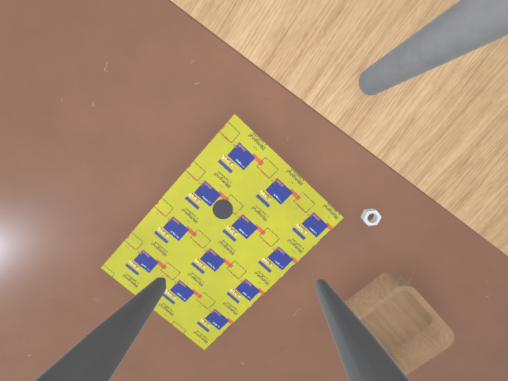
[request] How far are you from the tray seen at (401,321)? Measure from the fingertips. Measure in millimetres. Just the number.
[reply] 256
